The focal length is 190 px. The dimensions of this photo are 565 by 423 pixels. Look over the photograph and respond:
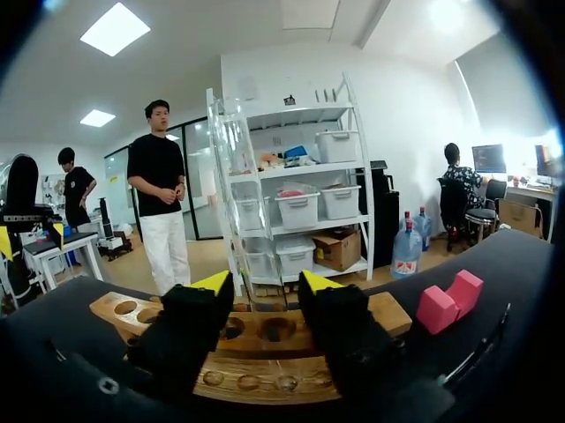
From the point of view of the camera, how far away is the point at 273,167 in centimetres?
136.6

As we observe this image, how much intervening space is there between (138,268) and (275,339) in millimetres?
2954

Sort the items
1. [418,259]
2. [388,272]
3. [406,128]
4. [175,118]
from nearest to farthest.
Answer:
[418,259]
[388,272]
[406,128]
[175,118]

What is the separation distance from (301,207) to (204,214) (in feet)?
8.81

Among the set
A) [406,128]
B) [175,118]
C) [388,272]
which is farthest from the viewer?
[175,118]

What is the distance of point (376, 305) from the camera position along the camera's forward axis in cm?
8.6

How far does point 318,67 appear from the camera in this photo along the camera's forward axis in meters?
1.57

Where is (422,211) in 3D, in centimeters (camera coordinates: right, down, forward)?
(161.9, 7.3, 151.1)

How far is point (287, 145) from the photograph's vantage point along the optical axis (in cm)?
175.7

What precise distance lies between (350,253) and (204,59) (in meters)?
2.69

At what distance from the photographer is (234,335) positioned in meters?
0.08

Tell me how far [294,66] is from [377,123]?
108.0 centimetres

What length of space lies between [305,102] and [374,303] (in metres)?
1.95

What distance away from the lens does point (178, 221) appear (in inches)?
50.29

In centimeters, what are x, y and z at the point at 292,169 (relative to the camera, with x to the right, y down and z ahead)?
(15.5, -25.5, 131.6)

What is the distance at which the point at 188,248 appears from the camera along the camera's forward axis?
2.97 m

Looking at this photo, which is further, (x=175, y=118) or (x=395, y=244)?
(x=175, y=118)

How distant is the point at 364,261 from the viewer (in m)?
1.44

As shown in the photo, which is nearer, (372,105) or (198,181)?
(372,105)

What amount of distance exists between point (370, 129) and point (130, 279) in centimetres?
335.6

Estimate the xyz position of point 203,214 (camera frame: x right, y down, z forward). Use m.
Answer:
(-1.306, 0.184, 3.454)

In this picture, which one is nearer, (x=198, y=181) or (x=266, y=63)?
(x=266, y=63)

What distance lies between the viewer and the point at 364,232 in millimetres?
1465
